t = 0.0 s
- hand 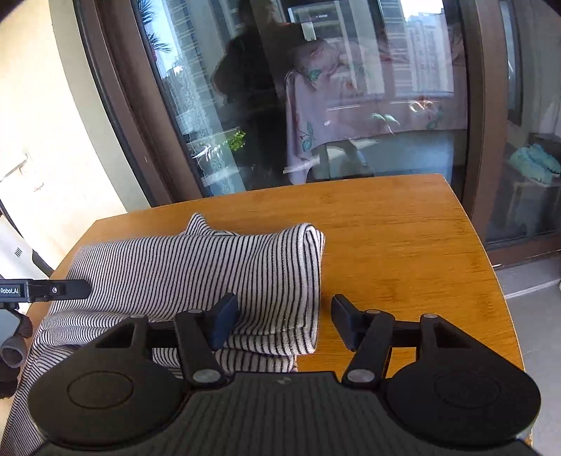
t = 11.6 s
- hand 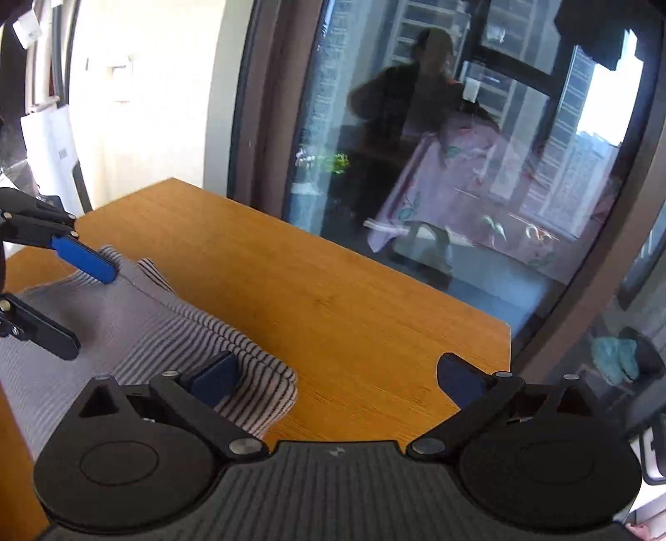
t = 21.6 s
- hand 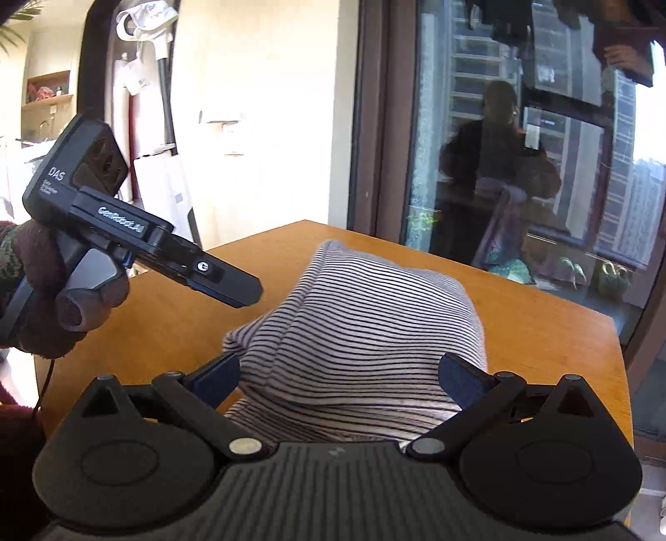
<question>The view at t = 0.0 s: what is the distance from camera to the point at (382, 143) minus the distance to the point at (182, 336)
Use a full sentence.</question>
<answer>Seen from the camera, the point at (382, 143) lies further off than the point at (182, 336) by about 47.6 cm.</answer>
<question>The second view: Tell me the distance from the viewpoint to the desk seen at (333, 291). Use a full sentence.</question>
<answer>The distance from the camera to the desk seen at (333, 291) is 30.4 cm.</answer>
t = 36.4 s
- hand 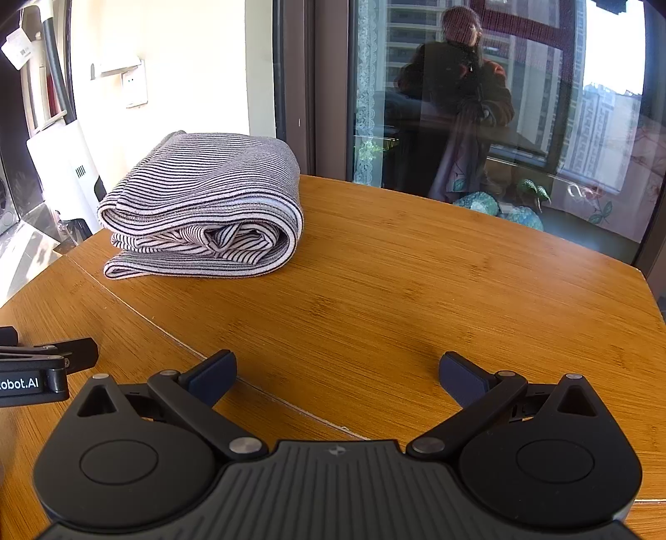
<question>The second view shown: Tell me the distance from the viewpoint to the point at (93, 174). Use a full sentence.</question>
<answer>The distance from the camera to the point at (93, 174) is 69.7 cm.</answer>
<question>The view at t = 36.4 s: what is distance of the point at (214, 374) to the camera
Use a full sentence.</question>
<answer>The distance between the camera and the point at (214, 374) comes out to 10.9 cm.</answer>
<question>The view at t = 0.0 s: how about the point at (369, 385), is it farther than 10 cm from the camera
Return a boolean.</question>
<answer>False</answer>
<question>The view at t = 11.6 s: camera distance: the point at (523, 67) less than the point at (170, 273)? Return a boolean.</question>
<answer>False</answer>
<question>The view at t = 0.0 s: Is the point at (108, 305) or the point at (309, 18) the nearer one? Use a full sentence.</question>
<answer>Depth-wise, of the point at (108, 305) and the point at (309, 18), the nearer is the point at (108, 305).</answer>
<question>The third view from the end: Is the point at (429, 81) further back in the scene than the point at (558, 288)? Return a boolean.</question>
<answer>False</answer>
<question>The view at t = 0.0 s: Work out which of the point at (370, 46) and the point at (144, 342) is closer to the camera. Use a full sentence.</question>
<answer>When the point at (370, 46) and the point at (144, 342) are compared by distance to the camera, the closer is the point at (144, 342).</answer>
